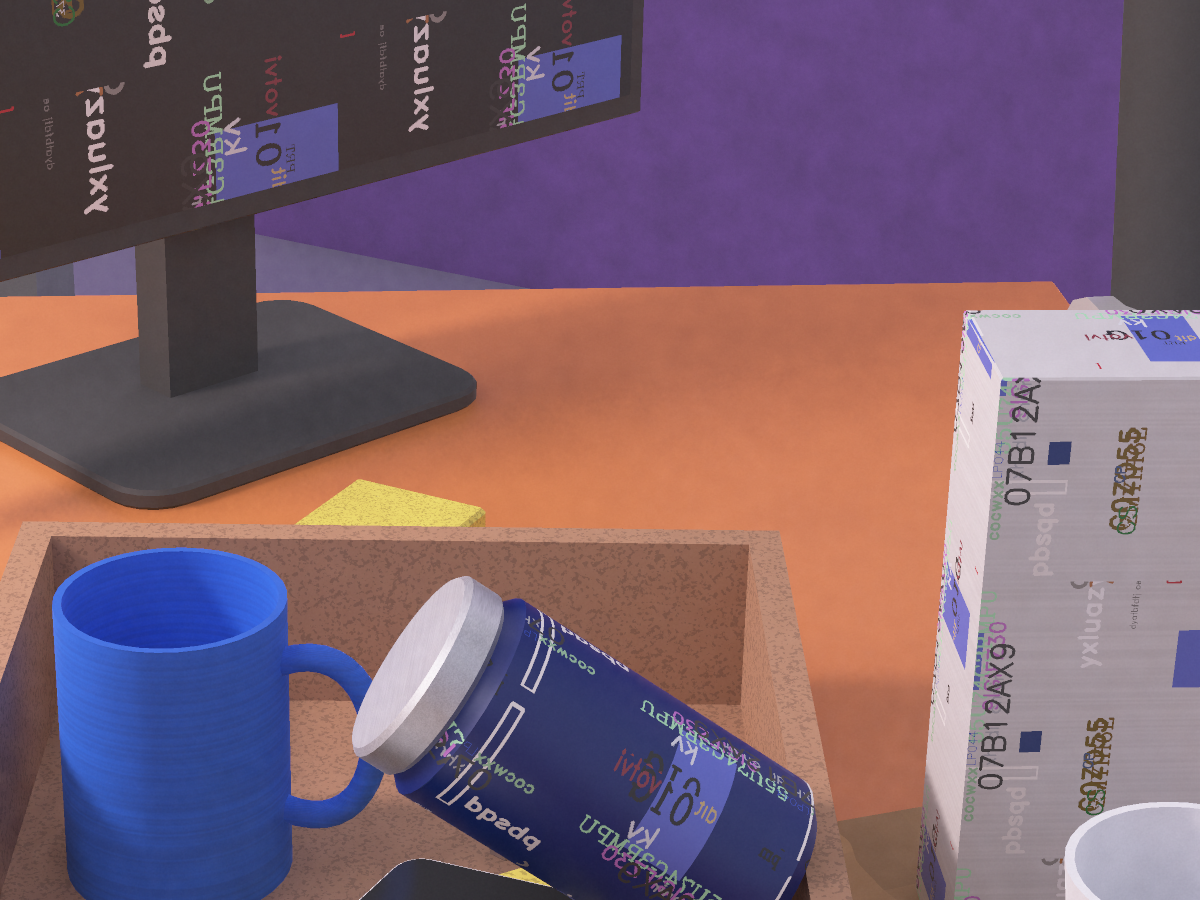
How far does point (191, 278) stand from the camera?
138.9 cm

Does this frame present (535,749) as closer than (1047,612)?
Yes

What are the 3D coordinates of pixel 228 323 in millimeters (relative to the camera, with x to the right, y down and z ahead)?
(-186, -63, 1415)

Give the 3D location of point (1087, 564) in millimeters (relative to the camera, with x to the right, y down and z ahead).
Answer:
(157, 37, 910)

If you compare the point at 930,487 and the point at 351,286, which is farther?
the point at 351,286

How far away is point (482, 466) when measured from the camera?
1.36 m

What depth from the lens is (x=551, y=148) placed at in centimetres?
377.7

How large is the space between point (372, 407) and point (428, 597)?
11.53 inches

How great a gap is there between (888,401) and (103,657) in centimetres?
59.7

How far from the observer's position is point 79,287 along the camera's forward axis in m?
3.83

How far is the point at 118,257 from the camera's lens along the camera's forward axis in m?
3.94

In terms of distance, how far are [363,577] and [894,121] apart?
251.2 centimetres

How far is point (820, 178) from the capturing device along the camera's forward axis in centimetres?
361.6

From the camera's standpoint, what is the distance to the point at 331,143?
1413mm

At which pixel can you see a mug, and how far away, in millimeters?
(185, 727), 959 millimeters

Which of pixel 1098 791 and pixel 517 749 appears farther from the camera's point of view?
pixel 1098 791

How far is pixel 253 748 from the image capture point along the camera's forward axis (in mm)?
978

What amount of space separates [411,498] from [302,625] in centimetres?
13.3
